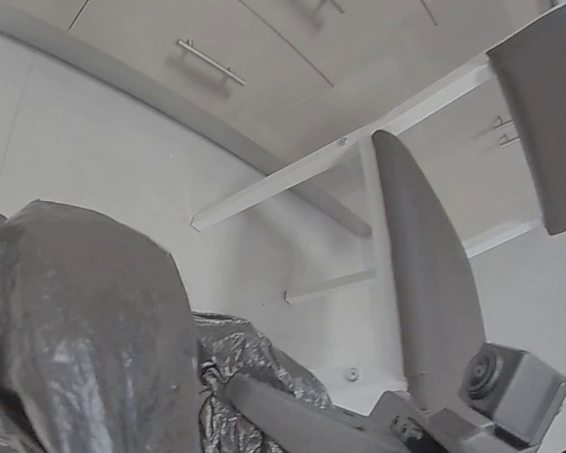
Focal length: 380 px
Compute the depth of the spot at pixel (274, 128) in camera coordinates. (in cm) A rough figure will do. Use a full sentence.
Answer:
Measured from the camera, the spot at pixel (274, 128) is 86 centimeters away.
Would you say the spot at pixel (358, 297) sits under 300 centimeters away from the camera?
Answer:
yes
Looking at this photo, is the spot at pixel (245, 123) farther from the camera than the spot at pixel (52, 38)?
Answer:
yes
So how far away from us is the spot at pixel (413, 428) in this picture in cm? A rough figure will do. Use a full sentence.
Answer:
The distance from the camera to the spot at pixel (413, 428) is 14 centimeters.
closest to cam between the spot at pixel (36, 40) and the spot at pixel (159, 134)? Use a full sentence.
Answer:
Out of the spot at pixel (36, 40) and the spot at pixel (159, 134), closest to the camera is the spot at pixel (36, 40).
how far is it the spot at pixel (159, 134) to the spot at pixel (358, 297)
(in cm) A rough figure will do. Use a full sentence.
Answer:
The 3D distance between the spot at pixel (159, 134) and the spot at pixel (358, 297) comes to 89 centimeters.
